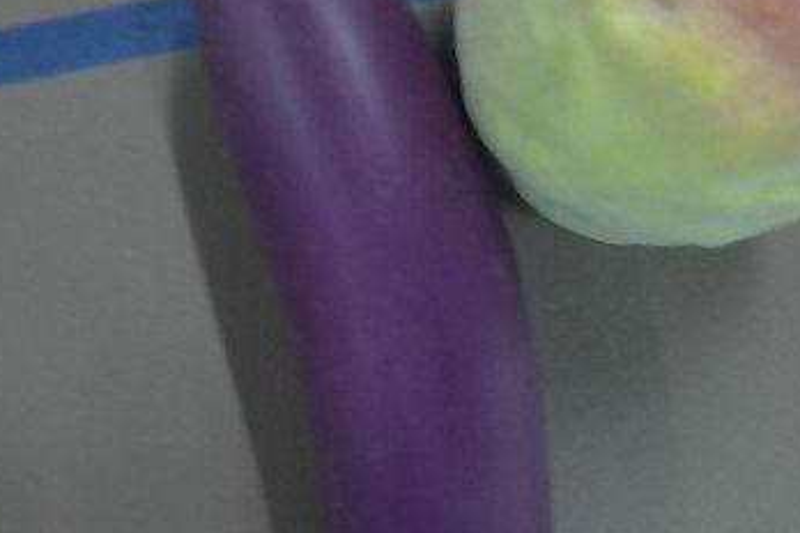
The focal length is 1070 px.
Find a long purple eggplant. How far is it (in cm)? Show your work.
Position in the image: (366, 184)
Endpoints: (313, 435), (539, 395)
Apparent size = √((539 - 313)² + (435 - 395)²) = 230 px
Actual size ≈ 3.9 cm
Distance = focal length × actual size / apparent size = 1070 × 3.9 / 230 = 18.1 cm
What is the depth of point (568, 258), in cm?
21.1
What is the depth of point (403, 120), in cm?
17.0
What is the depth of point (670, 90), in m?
0.146
